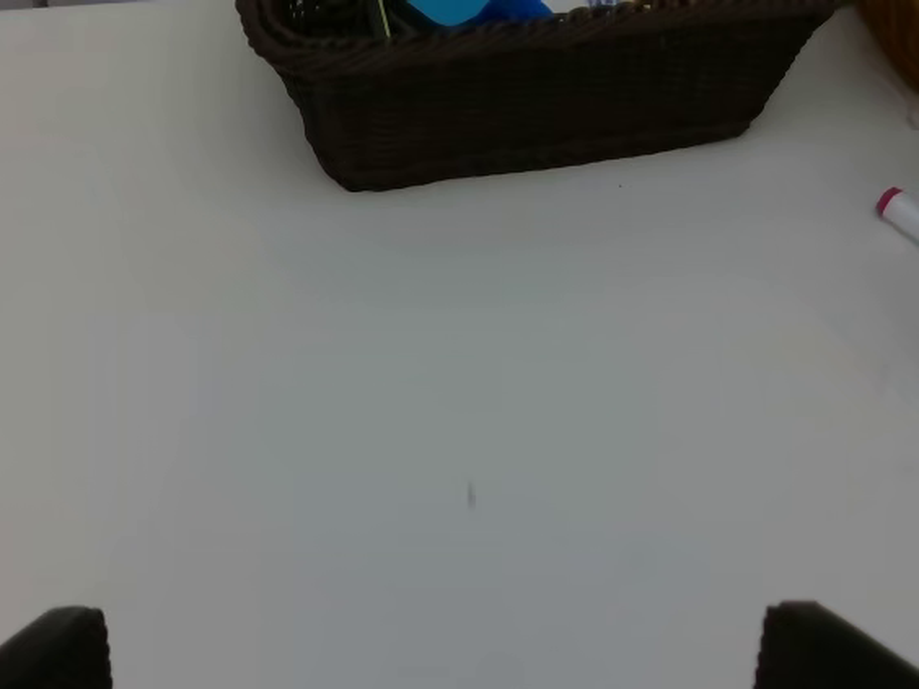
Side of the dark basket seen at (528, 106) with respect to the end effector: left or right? Right
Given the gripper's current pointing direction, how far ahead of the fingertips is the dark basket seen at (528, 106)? 0.409 m
